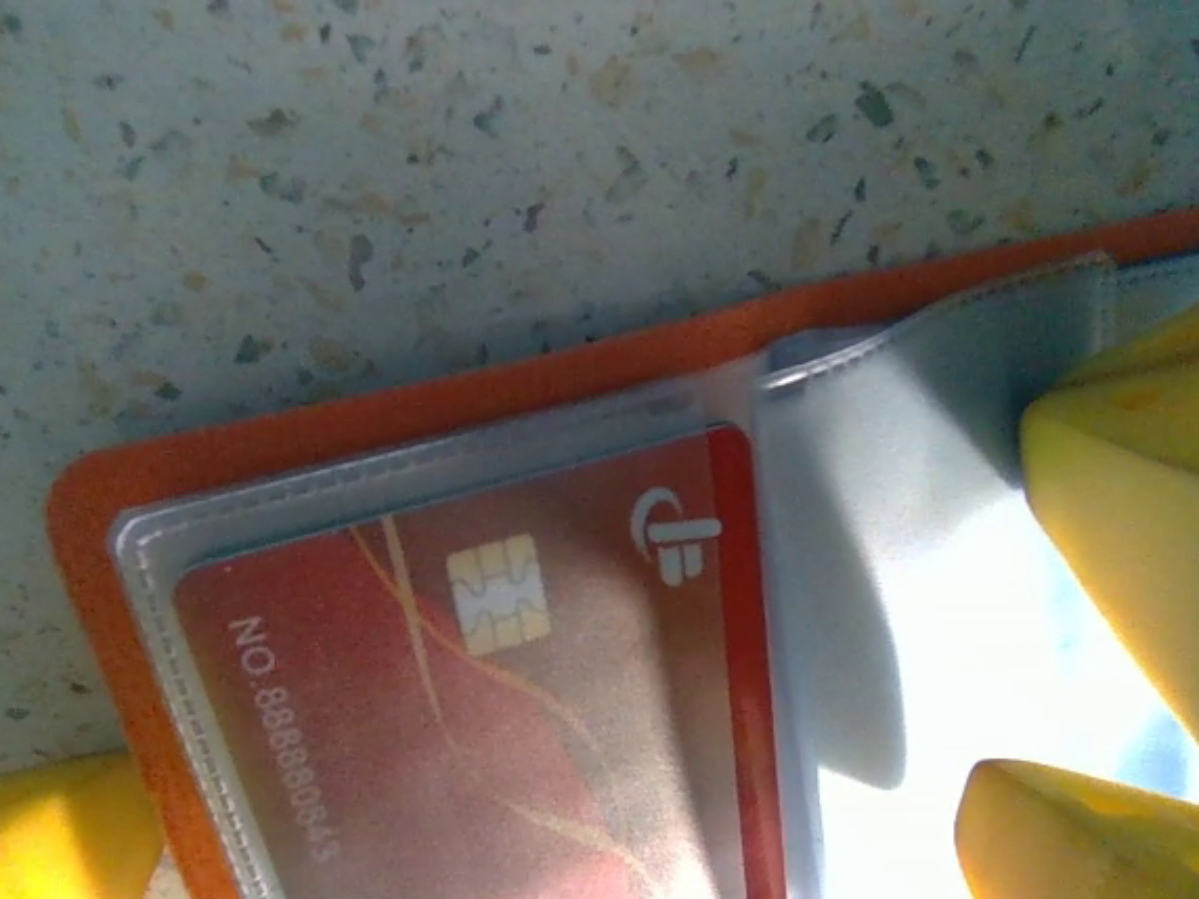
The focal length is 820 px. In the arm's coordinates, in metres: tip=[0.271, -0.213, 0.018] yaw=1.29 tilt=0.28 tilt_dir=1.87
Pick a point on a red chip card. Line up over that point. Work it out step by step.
Red chip card: at (489, 700)
Where the gripper would land: (549, 801)
Gap right in the image ≈ -0.007 m
Gap up in the image ≈ 0.018 m
Image right, in the arm's axes = (cos(yaw), sin(yaw)) = (cos(1.29), sin(1.29)) = (0.277, 0.961)
Image up, in the arm's axes = (-sin(yaw), cos(yaw)) = (-0.961, 0.277)
Move = gap right · image right + gap up · image up = -0.007 · (0.277, 0.961) + 0.018 · (-0.961, 0.277) = (-0.019, -0.002) m
Target = tip + move = (0.271, -0.213) + (-0.019, -0.002) = (0.252, -0.215) m
Length of the move = √((-0.019)² + (-0.002)²) = 0.019 m
Already lined up (within 0.02 m)? 0.019 < 0.02, so yes
